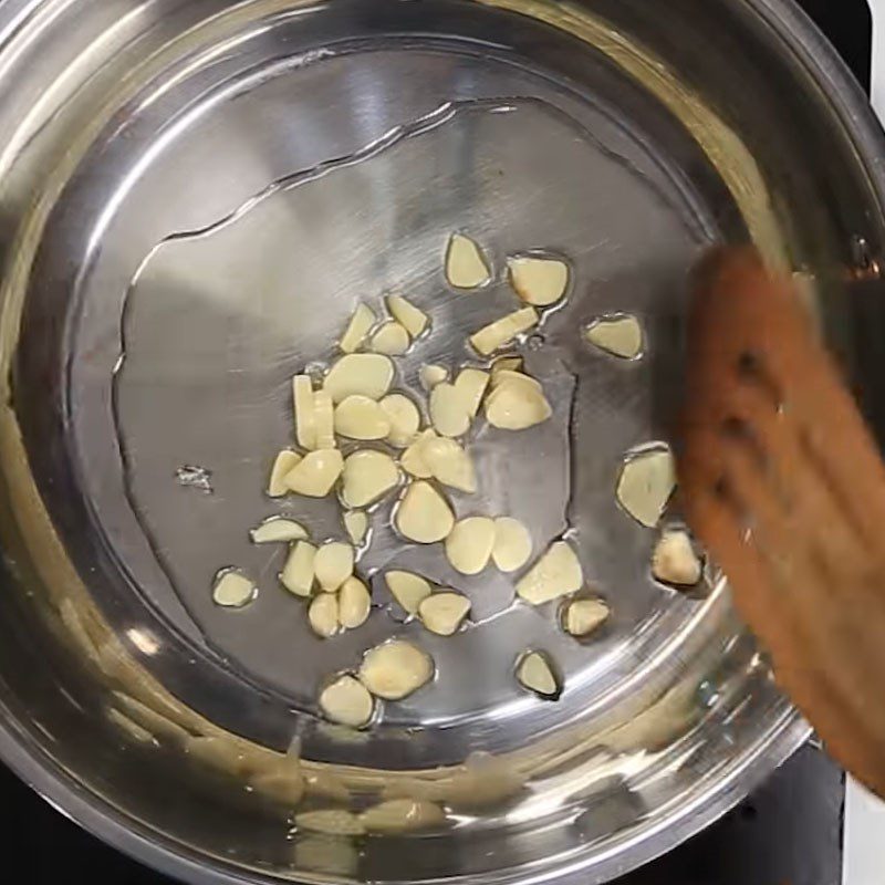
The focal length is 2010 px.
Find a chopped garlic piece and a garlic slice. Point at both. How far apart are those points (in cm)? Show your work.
Chopped garlic piece: pixel (395, 669), depth ≈ 46.0 cm
Garlic slice: pixel (647, 483), depth ≈ 46.3 cm
Difference in the image plane ≈ 7.2 cm
Depth difference = 46.3 − 46.0 = 0.3 cm
Straight-line distance = √(difference in the image plane² + depth difference²) = √(7.2² + 0.3²) = 7.2 cm
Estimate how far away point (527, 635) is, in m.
0.47
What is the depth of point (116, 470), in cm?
46.6
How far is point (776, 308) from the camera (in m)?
0.42
